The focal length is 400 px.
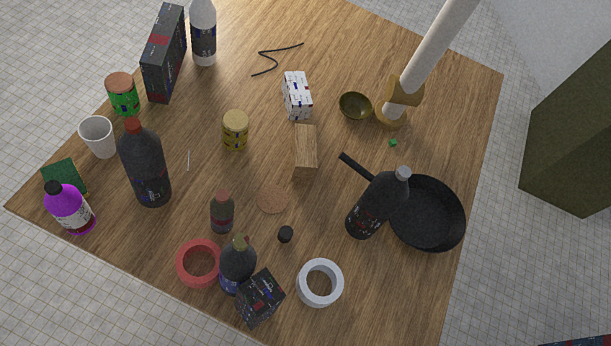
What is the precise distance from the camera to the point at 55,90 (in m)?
2.20

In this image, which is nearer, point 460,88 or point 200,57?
point 200,57

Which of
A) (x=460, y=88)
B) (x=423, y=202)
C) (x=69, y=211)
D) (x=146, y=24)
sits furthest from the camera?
(x=146, y=24)

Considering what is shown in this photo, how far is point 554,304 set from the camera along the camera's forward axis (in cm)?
215.2

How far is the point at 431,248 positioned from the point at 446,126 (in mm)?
450

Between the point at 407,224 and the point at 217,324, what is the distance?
108.3 centimetres

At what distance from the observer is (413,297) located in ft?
3.42

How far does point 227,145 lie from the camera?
1.12 metres

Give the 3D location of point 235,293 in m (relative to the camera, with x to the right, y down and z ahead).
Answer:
(-0.162, 0.279, 0.929)

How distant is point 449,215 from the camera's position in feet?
3.85

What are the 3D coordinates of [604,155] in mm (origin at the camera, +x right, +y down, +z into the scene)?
(1515, -89, 2035)

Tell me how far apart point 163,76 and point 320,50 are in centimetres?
56.5

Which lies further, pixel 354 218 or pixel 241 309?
pixel 354 218

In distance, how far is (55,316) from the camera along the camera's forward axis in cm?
169.1

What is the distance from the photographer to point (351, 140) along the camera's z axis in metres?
1.24

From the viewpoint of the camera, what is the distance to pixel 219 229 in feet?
3.26

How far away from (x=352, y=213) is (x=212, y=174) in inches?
15.47
